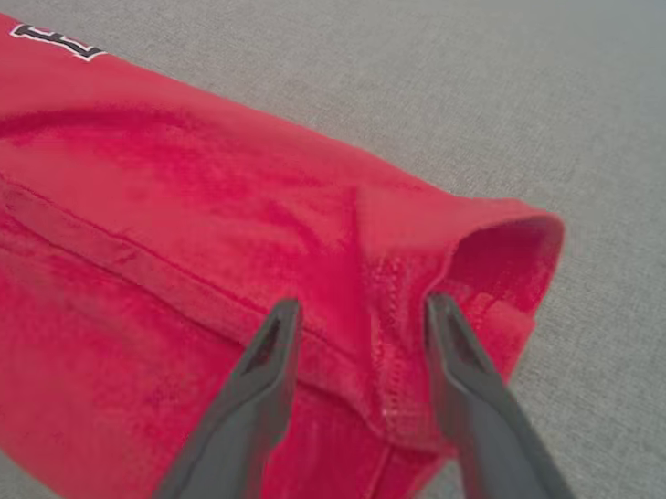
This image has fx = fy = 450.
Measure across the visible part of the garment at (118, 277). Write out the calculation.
True size ≈ 15.8 cm
Edges: (41, 480), (192, 87)
Size in the image = √((192 − 41)² + (480 − 87)²) = 421 px
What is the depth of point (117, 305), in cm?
15.1
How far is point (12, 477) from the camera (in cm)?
14.1
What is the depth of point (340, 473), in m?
0.127
